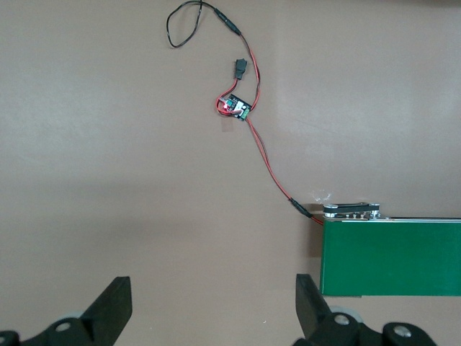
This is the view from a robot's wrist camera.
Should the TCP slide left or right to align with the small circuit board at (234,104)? right
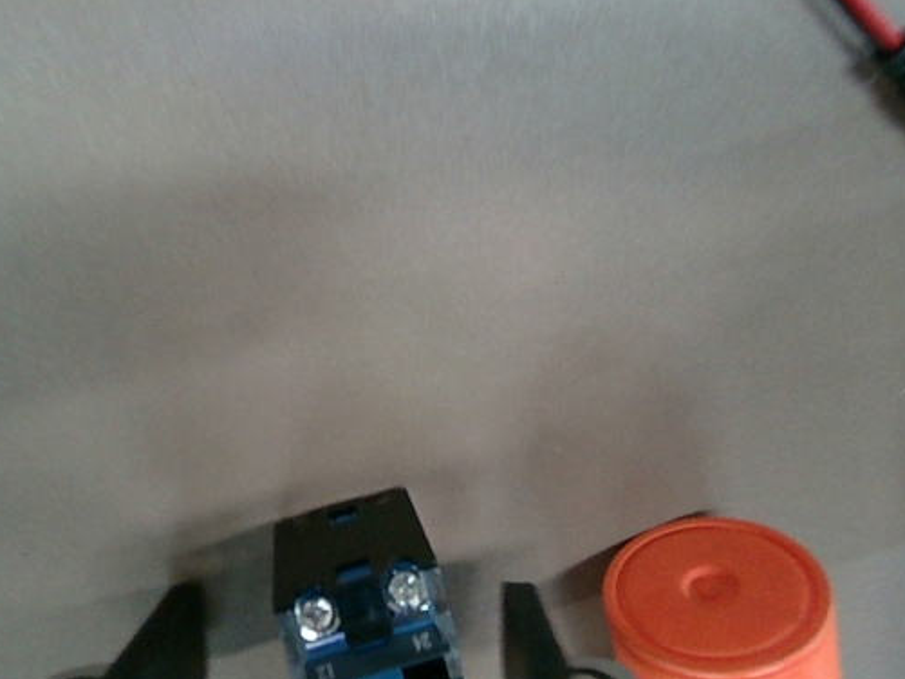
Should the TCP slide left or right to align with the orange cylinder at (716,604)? right
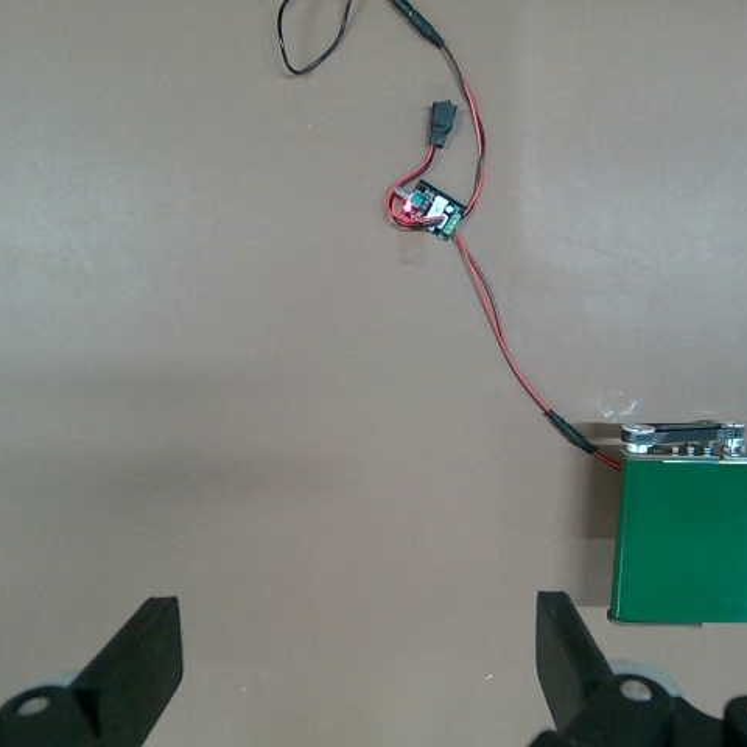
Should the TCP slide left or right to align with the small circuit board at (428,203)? right
